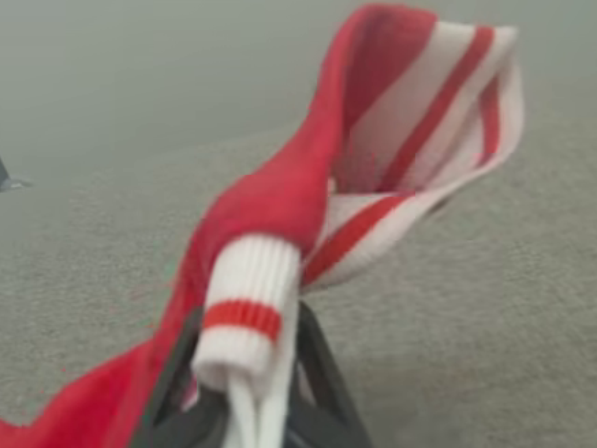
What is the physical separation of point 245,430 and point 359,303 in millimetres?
156

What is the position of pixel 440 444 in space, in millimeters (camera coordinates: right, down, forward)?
(37, 59, 179)

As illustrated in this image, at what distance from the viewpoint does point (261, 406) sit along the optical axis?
7.7 cm

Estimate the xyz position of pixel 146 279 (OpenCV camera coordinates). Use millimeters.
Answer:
(-60, 21, 257)

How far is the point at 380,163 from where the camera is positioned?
122 millimetres

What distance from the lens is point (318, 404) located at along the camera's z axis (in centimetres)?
8.0

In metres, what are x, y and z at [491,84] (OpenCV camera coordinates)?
(0.033, -0.024, 0.123)

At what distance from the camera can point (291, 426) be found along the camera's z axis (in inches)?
2.94

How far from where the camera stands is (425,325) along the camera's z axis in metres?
0.217

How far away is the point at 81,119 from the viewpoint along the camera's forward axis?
63.9 centimetres

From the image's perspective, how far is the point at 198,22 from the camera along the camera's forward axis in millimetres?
600

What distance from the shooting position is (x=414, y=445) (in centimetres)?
17.9

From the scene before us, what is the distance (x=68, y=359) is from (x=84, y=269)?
56 mm

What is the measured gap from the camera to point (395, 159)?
0.123 meters

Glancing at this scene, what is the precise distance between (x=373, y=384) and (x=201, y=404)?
12.8cm

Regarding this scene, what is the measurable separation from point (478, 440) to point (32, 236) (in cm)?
21.9

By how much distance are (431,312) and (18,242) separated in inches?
7.55

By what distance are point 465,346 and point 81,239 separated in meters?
0.174
